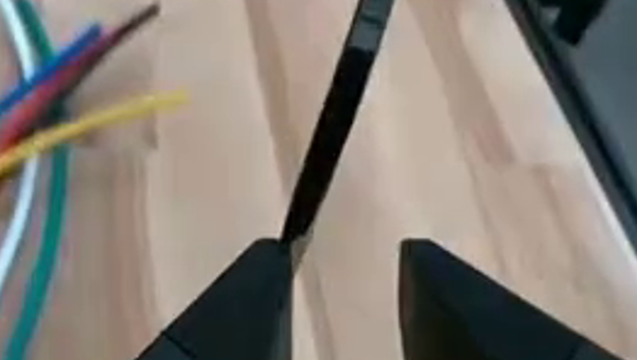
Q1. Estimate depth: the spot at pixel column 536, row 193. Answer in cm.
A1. 31.9 cm

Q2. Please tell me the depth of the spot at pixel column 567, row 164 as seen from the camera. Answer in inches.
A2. 13.1 in

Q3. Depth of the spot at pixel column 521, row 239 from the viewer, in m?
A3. 0.302 m

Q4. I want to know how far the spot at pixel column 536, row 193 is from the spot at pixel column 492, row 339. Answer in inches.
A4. 9.9 in

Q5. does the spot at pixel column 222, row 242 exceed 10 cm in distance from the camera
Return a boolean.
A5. true

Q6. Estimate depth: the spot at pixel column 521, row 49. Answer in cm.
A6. 37.5 cm

